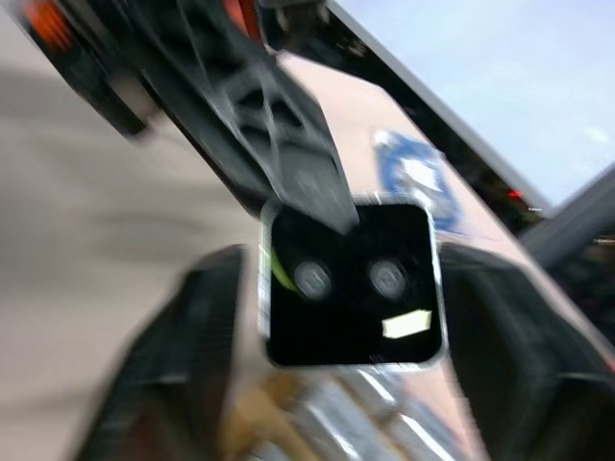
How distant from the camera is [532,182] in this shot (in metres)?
0.814

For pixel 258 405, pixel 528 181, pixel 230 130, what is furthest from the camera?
pixel 528 181

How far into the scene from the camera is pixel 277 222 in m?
0.093

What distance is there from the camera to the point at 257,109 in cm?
8.8

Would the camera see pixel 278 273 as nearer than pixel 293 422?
Yes

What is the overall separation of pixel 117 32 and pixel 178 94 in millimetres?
20

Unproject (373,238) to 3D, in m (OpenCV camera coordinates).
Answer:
(0.017, 0.002, 0.096)

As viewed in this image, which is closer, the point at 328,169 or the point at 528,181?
the point at 328,169

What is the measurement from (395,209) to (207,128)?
0.050 m

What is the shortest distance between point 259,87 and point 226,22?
0.017m

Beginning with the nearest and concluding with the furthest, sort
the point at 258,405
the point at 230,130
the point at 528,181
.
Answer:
the point at 230,130 → the point at 258,405 → the point at 528,181

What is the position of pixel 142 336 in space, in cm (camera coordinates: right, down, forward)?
(-2.9, 1.9, 6.8)

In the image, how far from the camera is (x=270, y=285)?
94 millimetres

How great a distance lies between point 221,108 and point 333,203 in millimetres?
34

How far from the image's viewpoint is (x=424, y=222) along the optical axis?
9.6 cm

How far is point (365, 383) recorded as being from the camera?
0.728 feet

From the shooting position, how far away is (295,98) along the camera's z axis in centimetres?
9.0

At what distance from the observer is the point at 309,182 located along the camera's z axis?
93mm

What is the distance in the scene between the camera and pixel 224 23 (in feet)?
0.289

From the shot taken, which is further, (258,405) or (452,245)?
(258,405)

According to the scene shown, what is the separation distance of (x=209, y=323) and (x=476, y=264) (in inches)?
2.15

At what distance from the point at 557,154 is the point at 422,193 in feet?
1.639

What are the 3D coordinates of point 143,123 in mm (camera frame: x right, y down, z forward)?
(-47, -31, 113)
